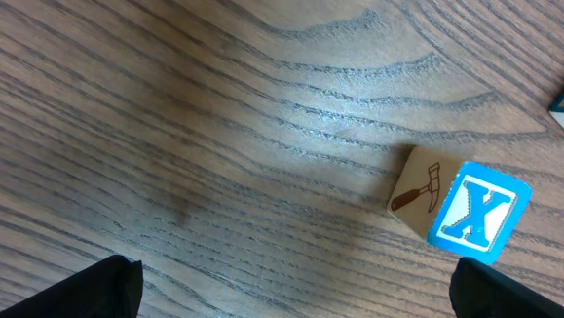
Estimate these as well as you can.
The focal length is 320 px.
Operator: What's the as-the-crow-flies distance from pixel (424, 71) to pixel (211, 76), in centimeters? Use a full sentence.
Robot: A string stretched from pixel (424, 71) to pixel (211, 76) would measure 8.3 centimeters.
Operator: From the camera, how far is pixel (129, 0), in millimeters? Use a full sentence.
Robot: In camera coordinates, pixel (129, 0) has a depth of 109 millimeters.
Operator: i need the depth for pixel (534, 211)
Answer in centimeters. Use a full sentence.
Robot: In this image, the depth of pixel (534, 211) is roughly 14.5 centimeters.
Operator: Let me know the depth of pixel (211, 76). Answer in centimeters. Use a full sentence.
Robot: Pixel (211, 76) has a depth from the camera of 11.7 centimeters.
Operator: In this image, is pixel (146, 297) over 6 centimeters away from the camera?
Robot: yes
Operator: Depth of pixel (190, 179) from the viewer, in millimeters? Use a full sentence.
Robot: The z-distance from the camera to pixel (190, 179) is 123 millimeters.
